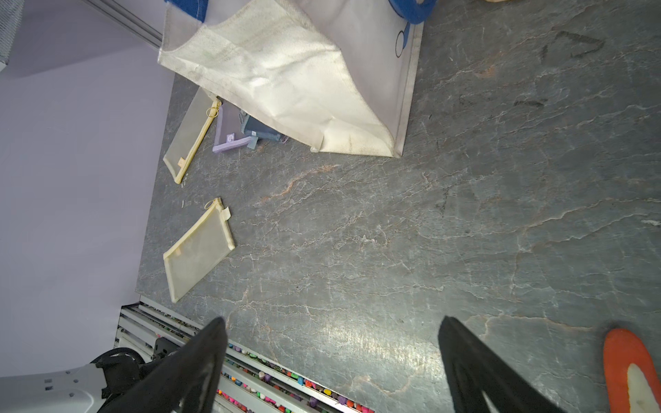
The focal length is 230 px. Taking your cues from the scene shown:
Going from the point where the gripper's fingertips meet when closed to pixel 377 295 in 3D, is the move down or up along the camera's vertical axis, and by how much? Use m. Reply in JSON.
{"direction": "down", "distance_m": 0.065}

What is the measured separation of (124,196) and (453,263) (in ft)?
2.557

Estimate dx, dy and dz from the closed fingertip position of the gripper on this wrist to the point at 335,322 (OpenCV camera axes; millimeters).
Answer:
(4, 110, 233)

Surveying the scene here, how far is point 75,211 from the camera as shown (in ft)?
1.800

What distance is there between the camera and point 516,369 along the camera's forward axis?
0.230 meters

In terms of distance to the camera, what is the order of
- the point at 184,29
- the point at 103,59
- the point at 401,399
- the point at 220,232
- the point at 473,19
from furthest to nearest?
the point at 103,59
the point at 220,232
the point at 473,19
the point at 401,399
the point at 184,29

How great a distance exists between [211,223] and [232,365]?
258mm

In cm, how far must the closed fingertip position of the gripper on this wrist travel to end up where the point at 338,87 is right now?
18.7

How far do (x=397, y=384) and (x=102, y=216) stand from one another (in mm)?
745

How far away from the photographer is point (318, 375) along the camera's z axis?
32.8 cm

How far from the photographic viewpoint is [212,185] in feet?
1.698

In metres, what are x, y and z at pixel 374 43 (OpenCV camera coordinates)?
(0.040, -0.136, 0.216)

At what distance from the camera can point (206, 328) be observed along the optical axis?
0.085m

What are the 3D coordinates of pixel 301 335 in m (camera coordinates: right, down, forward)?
(-0.046, 0.190, 0.351)

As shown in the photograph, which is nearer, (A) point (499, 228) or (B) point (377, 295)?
(A) point (499, 228)

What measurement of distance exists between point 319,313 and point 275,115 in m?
0.266

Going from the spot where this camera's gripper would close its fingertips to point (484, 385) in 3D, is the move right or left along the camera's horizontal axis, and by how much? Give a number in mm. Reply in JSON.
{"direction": "right", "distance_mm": 45}

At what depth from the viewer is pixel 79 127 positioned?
55.1cm

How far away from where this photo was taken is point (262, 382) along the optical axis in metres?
0.382

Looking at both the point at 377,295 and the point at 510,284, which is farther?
the point at 377,295

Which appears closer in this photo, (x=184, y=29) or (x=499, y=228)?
(x=184, y=29)

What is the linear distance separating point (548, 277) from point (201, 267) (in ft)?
1.831

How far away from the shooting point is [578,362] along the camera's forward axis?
21.0cm

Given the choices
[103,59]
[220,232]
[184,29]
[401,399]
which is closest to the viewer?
[184,29]

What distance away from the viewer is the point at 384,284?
0.304 metres

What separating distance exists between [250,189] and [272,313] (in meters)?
0.216

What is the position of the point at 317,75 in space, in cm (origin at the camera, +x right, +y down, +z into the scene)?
(-1.3, -10.3, 20.6)
